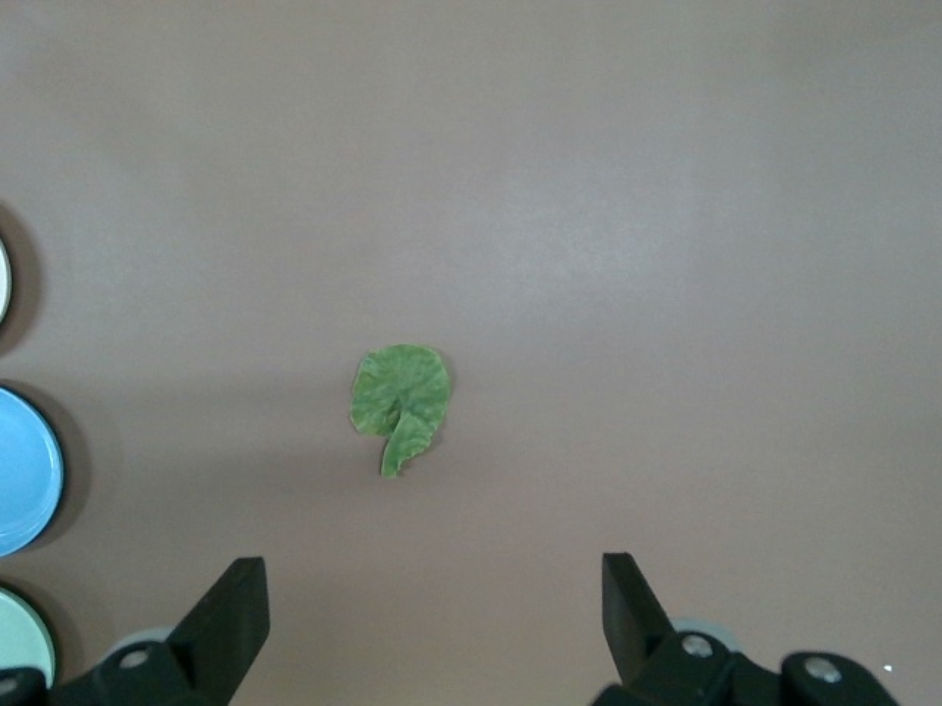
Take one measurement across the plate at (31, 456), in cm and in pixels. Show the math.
Physical size ≈ 14.9 cm
Edge pixels: (31, 406), (31, 540)
Apparent size = 540 - 406 = 134 px
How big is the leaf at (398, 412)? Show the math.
Physical size ≈ 14.4 cm
Edge pixels: (390, 475), (407, 345)
Apparent size = √((407 - 390)² + (475 - 345)²) = 131 px
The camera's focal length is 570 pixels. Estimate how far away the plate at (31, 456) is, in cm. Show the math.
Distance = focal length × physical size / apparent size = 570 × 14.9 / 134 = 63.4 cm
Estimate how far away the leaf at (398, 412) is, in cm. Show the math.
Distance = focal length × physical size / apparent size = 570 × 14.4 / 131 = 62.7 cm
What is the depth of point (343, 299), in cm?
61.4
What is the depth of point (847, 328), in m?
0.611
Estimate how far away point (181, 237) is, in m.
0.610
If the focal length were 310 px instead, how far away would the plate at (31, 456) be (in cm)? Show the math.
Distance = focal length × physical size / apparent size = 310 × 14.9 / 134 = 34.5 cm
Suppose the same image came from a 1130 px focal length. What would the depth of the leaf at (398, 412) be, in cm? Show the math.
Distance = focal length × physical size / apparent size = 1130 × 14.4 / 131 = 124.2 cm
